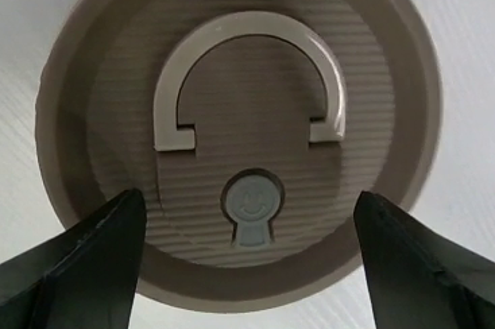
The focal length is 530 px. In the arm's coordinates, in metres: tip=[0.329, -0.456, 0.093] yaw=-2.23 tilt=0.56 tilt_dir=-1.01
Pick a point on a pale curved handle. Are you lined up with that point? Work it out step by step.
Pale curved handle: at (246, 23)
Going straight down, the gripper lands at: (251, 197)
Gap right in the picture ≈ -0.001 m
Gap up in the picture ≈ 0.050 m
Picture right, in the arm's axes = (cos(yaw), sin(yaw)) = (cos(-2.23), sin(-2.23)) = (-0.612, -0.790)
Picture up, in the arm's axes = (-sin(yaw), cos(yaw)) = (0.790, -0.612)
Move = gap right × picture right + gap up × picture up = -0.001 × (-0.612, -0.790) + 0.050 × (0.790, -0.612) = (0.040, -0.030) m
Goal = tip + move = (0.329, -0.456) + (0.040, -0.030) = (0.369, -0.486) m
Distance to move = √(0.040² + (-0.030)²) = 0.050 m
Lined up (within 0.02 m)? 0.050 ≥ 0.02, so no
